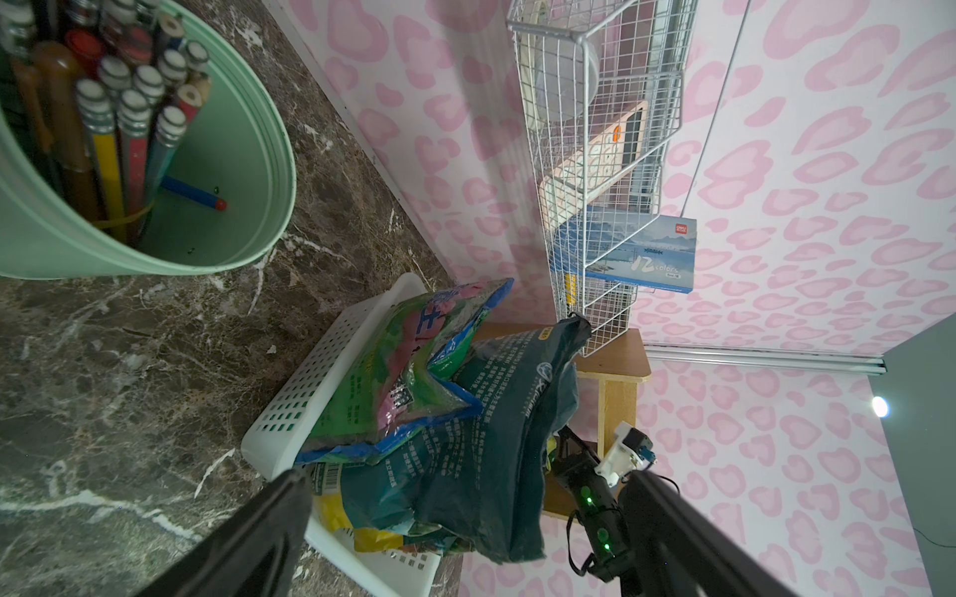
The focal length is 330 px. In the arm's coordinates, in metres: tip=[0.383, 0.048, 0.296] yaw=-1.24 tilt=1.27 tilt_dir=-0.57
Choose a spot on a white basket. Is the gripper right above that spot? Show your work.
White basket: at (267, 444)
Spot straight below the gripper: (28, 421)
Offset right in the picture ~ 0.118 m
Offset up in the picture ~ -0.032 m
Picture right, in the arm's axes = (cos(yaw), sin(yaw)) = (cos(-1.24), sin(-1.24)) = (0.325, -0.946)
Picture up, in the arm's axes = (-sin(yaw), cos(yaw)) = (0.946, 0.325)
Move = offset right * picture right + offset up * picture up = 0.118 * (0.325, -0.946) + (-0.032) * (0.946, 0.325) = (0.008, -0.122) m
New position = tip + move = (0.383, 0.048) + (0.008, -0.122) = (0.391, -0.074) m
Distance to move = sqrt(0.008**2 + (-0.122)**2) = 0.122 m
Lined up (within 0.02 m)? 0.122 >= 0.02, so no
